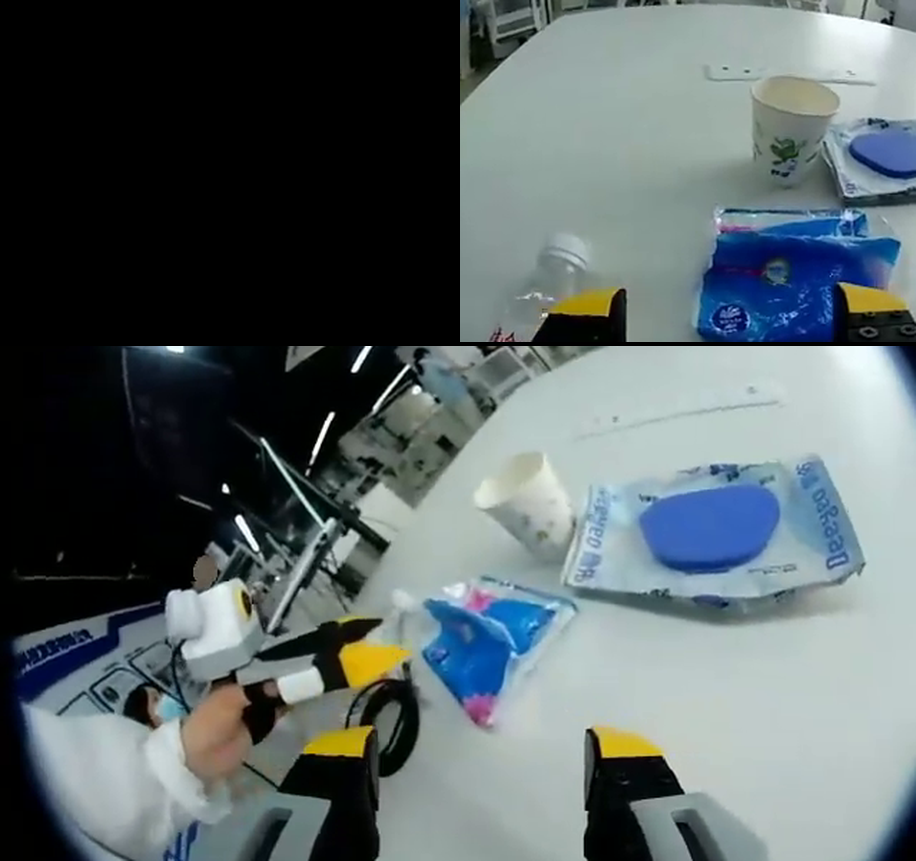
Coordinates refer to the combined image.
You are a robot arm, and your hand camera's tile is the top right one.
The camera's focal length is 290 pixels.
Question: Is the paper cup at pixel x=792, y=125's width under 2.5 cm?
Answer: nope

Question: Along the viewing direction, how far away is the thin white strip at pixel x=731, y=73? Answer in centimetres.
Answer: 43.6 cm

Question: Which is closer to where the photo was taken from, the white table at pixel x=623, y=108 or the paper cup at pixel x=792, y=125?
Answer: the paper cup

